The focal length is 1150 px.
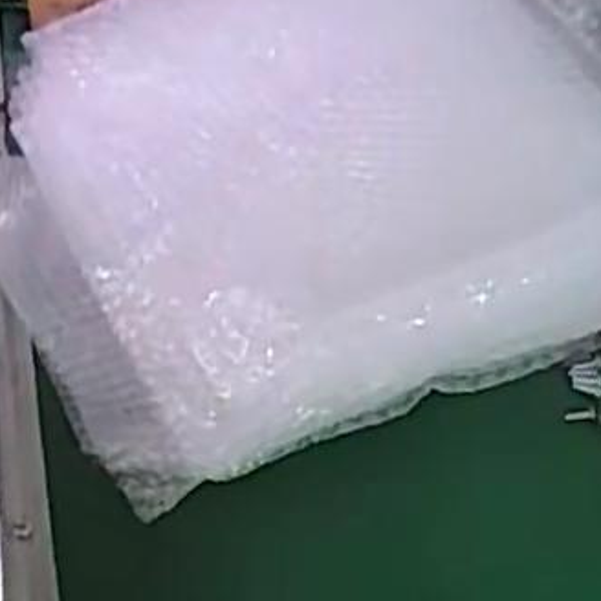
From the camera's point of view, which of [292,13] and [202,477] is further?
[292,13]

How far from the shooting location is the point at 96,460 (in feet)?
1.45

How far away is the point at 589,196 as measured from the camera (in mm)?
440

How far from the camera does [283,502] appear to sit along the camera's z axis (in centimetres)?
44.2

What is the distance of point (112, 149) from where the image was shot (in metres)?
0.46

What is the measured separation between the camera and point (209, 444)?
41.4 centimetres

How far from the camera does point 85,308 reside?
1.525 feet

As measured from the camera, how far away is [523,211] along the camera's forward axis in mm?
455

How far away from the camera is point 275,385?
1.331ft

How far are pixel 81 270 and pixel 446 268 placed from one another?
0.15 meters

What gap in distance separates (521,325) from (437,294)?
0.06 meters

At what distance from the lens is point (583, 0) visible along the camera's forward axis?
2.024ft

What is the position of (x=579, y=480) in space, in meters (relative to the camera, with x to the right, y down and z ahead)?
(0.110, 0.071, 0.451)

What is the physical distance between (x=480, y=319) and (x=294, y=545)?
0.11 meters

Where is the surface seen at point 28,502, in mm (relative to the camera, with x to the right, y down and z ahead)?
(-102, 76, 432)

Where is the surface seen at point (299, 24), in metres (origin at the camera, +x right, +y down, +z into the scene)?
(0.000, -0.112, 0.478)

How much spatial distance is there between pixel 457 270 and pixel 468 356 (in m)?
0.06

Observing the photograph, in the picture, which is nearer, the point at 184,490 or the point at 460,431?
the point at 184,490

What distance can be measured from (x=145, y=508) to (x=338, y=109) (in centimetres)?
16.8

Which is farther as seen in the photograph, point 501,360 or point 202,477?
point 501,360

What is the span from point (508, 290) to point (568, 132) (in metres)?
0.09
